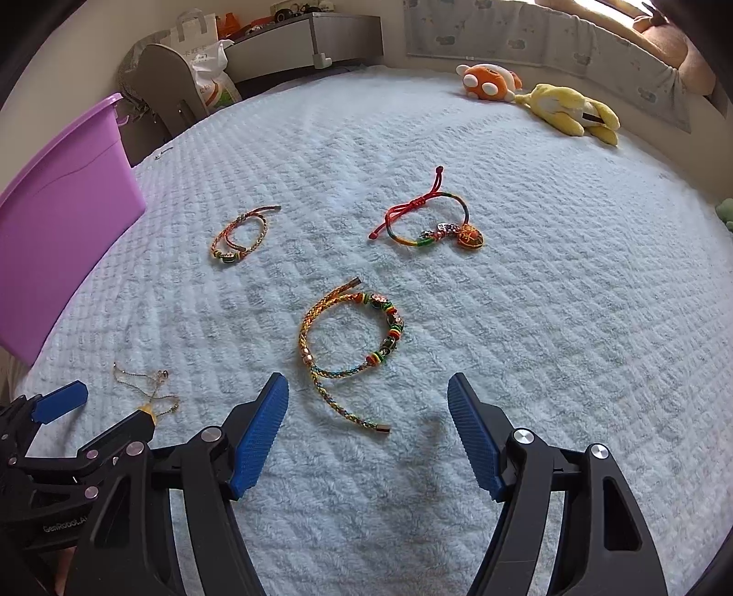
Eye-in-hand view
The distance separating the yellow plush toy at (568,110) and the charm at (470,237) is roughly 518 mm.
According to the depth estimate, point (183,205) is 269 mm from the camera.
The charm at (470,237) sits 184 mm from the camera.
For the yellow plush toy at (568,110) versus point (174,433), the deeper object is the yellow plush toy at (568,110).
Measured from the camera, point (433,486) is 105 mm away.
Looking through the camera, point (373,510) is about 101 mm away.
